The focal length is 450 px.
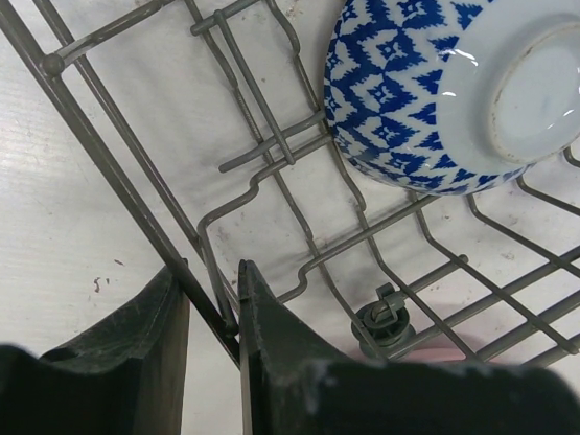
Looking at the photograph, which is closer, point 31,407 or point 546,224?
point 31,407

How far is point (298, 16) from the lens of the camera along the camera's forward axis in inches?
7.53

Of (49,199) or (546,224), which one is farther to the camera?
(546,224)

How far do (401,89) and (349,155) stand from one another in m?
0.044

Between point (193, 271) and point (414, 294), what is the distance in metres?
0.119

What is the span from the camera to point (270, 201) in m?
0.222

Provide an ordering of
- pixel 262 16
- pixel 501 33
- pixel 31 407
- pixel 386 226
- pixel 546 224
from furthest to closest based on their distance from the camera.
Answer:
pixel 546 224 → pixel 386 226 → pixel 262 16 → pixel 501 33 → pixel 31 407

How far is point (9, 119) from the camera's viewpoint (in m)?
0.170

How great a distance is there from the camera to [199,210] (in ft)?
0.697

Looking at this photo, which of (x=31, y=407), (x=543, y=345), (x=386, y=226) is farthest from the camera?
(x=543, y=345)

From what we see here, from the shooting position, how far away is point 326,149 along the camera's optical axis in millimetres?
220

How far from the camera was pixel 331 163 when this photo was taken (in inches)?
8.83

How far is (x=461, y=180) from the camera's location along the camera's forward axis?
191 mm

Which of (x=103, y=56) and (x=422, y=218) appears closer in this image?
(x=103, y=56)

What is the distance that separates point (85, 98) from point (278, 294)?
0.138 m

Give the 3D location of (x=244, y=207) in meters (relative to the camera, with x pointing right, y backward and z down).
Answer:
(-0.023, -0.219, -0.005)

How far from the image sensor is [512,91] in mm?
164

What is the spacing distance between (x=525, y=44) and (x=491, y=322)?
201 mm

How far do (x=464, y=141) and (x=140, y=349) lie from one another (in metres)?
0.144

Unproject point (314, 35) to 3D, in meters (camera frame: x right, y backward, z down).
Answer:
(0.010, -0.197, -0.078)

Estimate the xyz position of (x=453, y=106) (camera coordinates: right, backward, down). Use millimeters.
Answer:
(56, -166, -39)

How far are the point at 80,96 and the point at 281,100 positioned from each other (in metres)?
0.086

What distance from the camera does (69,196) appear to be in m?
0.190
